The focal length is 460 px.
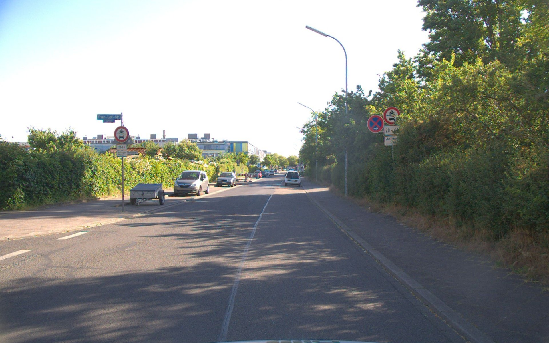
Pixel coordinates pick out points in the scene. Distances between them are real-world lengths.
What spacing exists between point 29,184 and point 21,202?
2.67ft

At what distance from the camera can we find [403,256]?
26.2 ft

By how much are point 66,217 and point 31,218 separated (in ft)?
3.27

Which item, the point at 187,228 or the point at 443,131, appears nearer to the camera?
the point at 187,228

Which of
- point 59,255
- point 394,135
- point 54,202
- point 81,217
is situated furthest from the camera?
point 54,202

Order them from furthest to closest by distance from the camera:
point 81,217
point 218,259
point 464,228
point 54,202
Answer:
point 54,202 > point 81,217 > point 464,228 > point 218,259

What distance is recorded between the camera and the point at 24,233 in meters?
11.3

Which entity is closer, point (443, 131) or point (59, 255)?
point (59, 255)

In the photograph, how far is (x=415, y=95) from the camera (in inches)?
743

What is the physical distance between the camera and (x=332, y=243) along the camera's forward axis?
960 cm

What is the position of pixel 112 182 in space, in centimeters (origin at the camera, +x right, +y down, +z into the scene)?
(-922, 75, 2558)

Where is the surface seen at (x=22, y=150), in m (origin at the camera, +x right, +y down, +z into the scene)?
(-9.47, -0.64, 17.03)

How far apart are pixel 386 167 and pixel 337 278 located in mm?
10498

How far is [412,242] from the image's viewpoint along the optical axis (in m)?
9.37

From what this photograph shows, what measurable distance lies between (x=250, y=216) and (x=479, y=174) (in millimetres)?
7849

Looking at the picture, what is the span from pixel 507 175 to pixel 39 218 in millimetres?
13182

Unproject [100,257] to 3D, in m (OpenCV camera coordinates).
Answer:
(-3.18, 1.52, 8.25)

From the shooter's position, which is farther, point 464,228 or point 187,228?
point 187,228

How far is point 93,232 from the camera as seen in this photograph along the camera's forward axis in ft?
38.6

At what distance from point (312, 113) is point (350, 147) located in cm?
3820

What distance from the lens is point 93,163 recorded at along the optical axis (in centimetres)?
2303

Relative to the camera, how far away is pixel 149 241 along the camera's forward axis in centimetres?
1004

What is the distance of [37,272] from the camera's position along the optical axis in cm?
703
